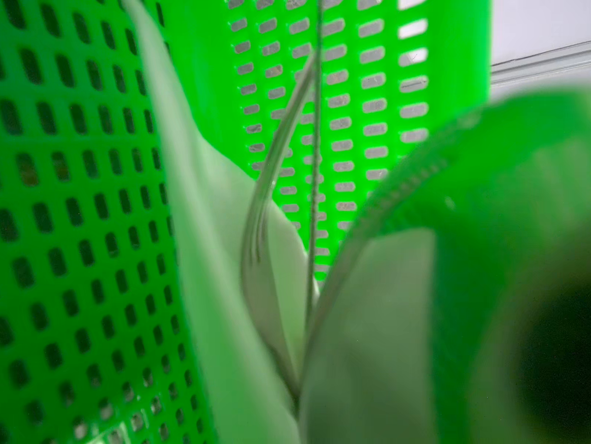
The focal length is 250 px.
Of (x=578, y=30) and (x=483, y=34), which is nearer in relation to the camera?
(x=483, y=34)

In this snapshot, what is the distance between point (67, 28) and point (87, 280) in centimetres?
6.7

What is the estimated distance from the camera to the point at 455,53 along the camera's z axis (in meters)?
0.07

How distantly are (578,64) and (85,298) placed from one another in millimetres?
783

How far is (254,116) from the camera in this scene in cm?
11.1

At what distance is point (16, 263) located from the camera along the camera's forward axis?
6.3cm

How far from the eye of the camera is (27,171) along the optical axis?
0.06m

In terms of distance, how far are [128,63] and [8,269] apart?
0.213ft

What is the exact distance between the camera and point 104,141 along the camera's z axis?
77 mm

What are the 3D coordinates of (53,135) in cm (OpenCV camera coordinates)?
(-6.6, -2.2, 6.8)

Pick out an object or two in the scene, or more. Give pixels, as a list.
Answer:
- utensils [262,237]

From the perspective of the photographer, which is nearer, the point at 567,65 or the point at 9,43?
the point at 9,43

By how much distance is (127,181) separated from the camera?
3.26 inches

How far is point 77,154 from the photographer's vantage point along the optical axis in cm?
7.2

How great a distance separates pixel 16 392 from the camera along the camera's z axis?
0.06 meters

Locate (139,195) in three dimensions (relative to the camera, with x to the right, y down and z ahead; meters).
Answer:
(-0.054, -0.009, 0.086)

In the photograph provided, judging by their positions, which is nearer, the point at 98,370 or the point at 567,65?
the point at 98,370
